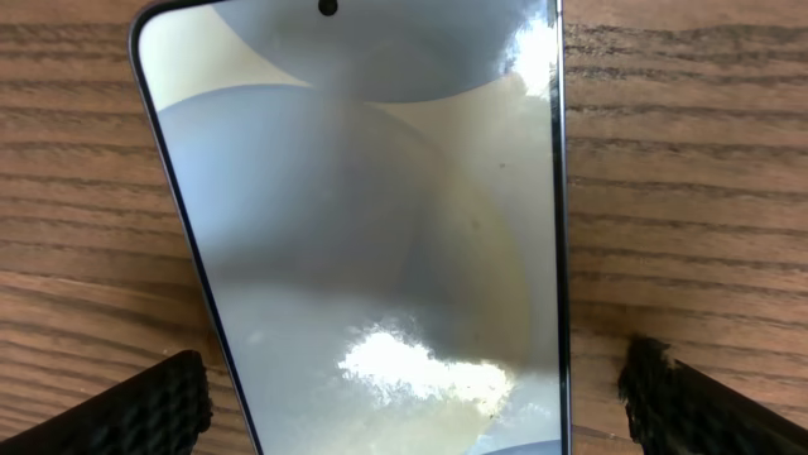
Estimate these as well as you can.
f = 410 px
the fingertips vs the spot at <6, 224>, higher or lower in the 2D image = lower
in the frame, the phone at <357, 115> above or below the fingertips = above
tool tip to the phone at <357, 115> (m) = 0.06
